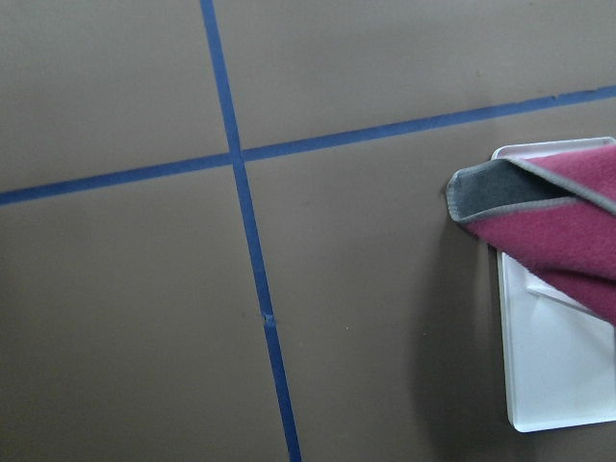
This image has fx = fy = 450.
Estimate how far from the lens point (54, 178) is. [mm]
I'd estimate 357 mm.
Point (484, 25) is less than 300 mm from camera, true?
No
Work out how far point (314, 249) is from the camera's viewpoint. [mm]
Around 370 mm.
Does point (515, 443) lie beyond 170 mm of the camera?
Yes
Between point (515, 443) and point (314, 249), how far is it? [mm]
Just about 244 mm.
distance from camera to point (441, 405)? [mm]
383 mm, roughly.
